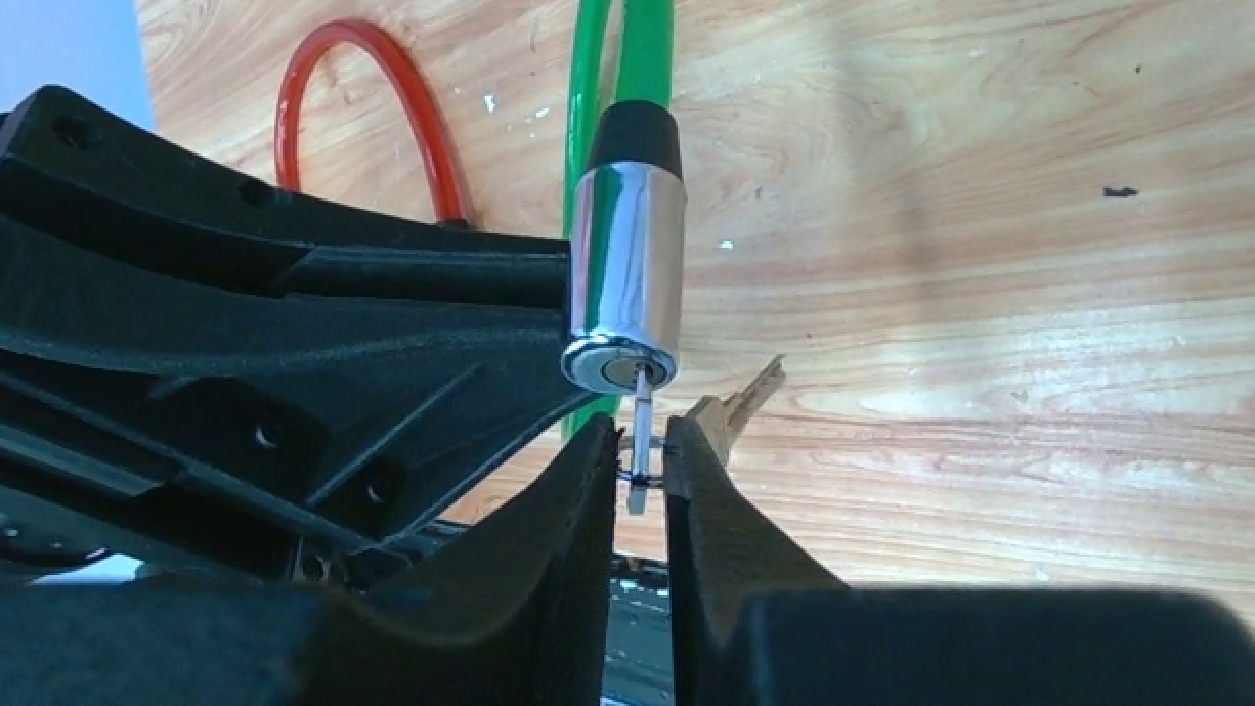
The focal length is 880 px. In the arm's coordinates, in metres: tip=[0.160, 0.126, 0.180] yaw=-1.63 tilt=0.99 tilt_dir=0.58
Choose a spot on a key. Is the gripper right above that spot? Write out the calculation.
Key: at (641, 406)
Where the gripper would land: (1029, 333)
Offset right in the picture ~ -0.006 m
Offset up in the picture ~ 0.003 m
Picture right, in the arm's axes = (cos(yaw), sin(yaw)) = (cos(-1.63), sin(-1.63)) = (-0.059, -0.998)
Picture up, in the arm's axes = (-sin(yaw), cos(yaw)) = (0.998, -0.059)
Move = offset right * picture right + offset up * picture up = -0.006 * (-0.059, -0.998) + 0.003 * (0.998, -0.059) = (0.003, 0.006) m
Target = tip + move = (0.160, 0.126) + (0.003, 0.006) = (0.163, 0.132) m
Length of the move = sqrt(0.003**2 + 0.006**2) = 0.007 m
Lined up (within 0.02 m)? 0.007 < 0.02, so yes
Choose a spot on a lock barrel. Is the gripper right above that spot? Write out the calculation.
Lock barrel: at (623, 277)
Where the gripper would land: (1029, 333)
Offset right in the picture ~ -0.010 m
Offset up in the picture ~ 0.025 m
Picture right, in the arm's axes = (cos(yaw), sin(yaw)) = (cos(-1.63), sin(-1.63)) = (-0.059, -0.998)
Picture up, in the arm's axes = (-sin(yaw), cos(yaw)) = (0.998, -0.059)
Move = offset right * picture right + offset up * picture up = -0.010 * (-0.059, -0.998) + 0.025 * (0.998, -0.059) = (0.026, 0.009) m
Target = tip + move = (0.160, 0.126) + (0.026, 0.009) = (0.186, 0.135) m
Length of the move = sqrt(0.026**2 + 0.009**2) = 0.028 m
Lined up (within 0.02 m)? 0.028 >= 0.02, so no
